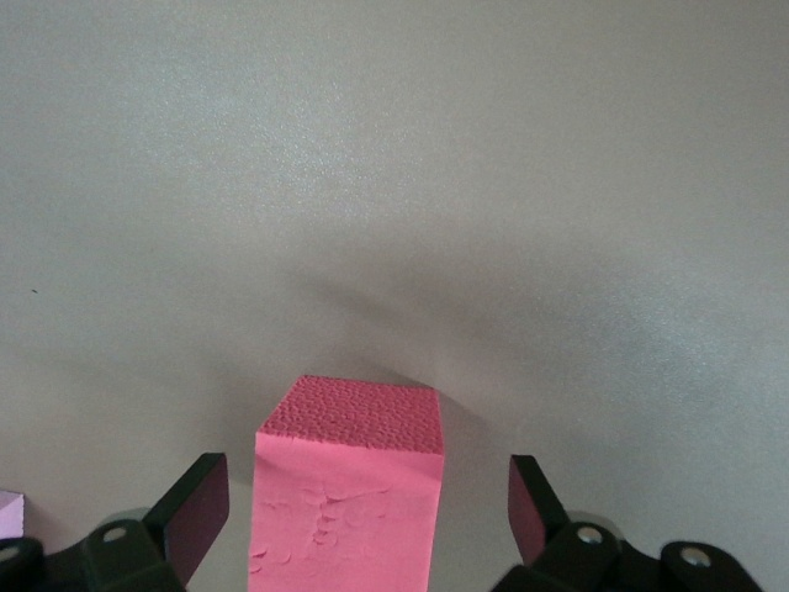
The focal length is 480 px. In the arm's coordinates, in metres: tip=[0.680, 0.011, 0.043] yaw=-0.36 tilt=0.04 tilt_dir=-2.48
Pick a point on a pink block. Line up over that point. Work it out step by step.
Pink block: at (349, 450)
Going straight down, the gripper lands at: (368, 481)
Error right in the image ≈ -0.003 m
Error up in the image ≈ 0.017 m
Image right, in the arm's axes = (cos(yaw), sin(yaw)) = (cos(-0.36), sin(-0.36)) = (0.936, -0.352)
Image up, in the arm's axes = (-sin(yaw), cos(yaw)) = (0.352, 0.936)
Move = error right × image right + error up × image up = -0.003 × (0.936, -0.352) + 0.017 × (0.352, 0.936) = (0.003, 0.017) m
Goal = tip + move = (0.680, 0.011) + (0.003, 0.017) = (0.683, 0.028) m
Length of the move = √(0.003² + 0.017²) = 0.017 m
Lined up already (within 0.02 m)? 0.017 < 0.02, so yes
